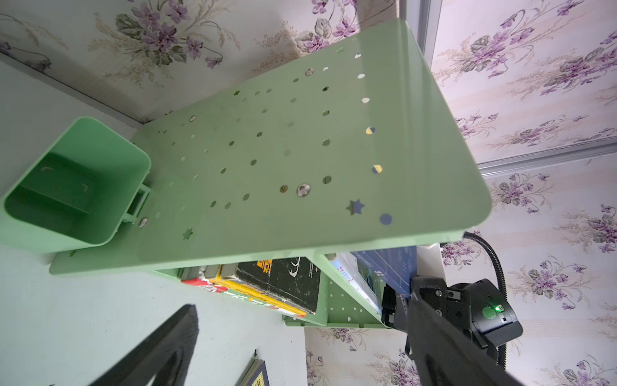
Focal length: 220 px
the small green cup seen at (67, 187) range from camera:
22.4 cm
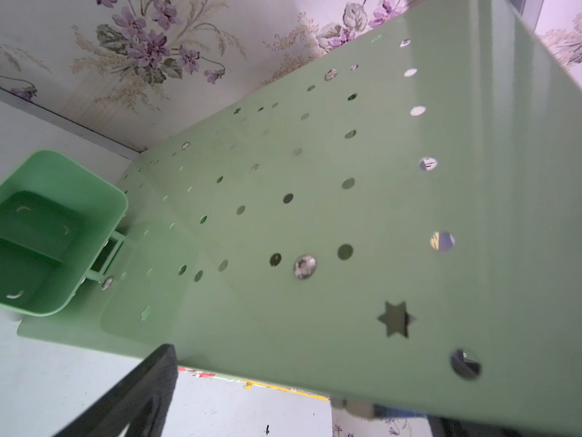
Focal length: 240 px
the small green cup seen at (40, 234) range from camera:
22.2 cm
